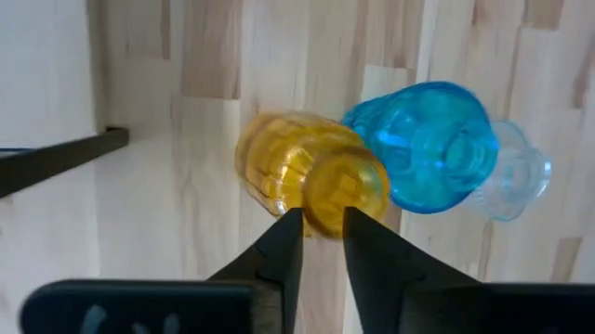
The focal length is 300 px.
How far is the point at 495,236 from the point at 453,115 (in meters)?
0.193

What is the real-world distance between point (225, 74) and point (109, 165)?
93mm

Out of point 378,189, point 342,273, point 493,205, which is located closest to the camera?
point 378,189

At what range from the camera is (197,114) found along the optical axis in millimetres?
195

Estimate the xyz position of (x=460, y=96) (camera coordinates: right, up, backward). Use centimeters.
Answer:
(7.7, 3.5, -14.3)

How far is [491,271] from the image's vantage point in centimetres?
28.1

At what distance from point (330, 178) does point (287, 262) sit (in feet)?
0.154

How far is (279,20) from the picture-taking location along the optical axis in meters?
0.196

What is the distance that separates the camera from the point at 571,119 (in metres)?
0.269

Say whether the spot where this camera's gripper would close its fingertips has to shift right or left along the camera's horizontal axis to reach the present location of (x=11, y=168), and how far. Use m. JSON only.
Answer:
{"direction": "left", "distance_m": 0.090}

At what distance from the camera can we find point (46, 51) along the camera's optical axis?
5.26 inches

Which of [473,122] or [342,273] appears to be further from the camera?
[342,273]

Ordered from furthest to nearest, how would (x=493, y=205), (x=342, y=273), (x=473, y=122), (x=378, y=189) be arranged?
(x=342, y=273) → (x=493, y=205) → (x=473, y=122) → (x=378, y=189)

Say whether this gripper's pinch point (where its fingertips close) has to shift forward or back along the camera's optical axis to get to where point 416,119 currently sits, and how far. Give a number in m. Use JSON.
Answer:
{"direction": "forward", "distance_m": 0.034}

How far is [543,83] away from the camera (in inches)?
10.03

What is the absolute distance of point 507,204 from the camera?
17.4cm

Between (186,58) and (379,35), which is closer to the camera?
(186,58)

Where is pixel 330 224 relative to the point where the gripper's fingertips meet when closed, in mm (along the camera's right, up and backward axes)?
(1, 0, 3)

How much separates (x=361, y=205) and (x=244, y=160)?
3.68 inches

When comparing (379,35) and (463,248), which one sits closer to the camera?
(379,35)

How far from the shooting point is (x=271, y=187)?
0.396 feet

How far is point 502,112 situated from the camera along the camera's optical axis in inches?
9.86

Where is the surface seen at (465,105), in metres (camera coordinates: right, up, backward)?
(0.079, 0.031, -0.142)

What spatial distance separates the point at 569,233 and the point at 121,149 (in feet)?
1.323

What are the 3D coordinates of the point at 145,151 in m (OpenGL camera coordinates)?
(-0.098, 0.012, -0.191)

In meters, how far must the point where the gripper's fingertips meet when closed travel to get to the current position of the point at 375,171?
0.025

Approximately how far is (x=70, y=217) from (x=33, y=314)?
19.2 cm
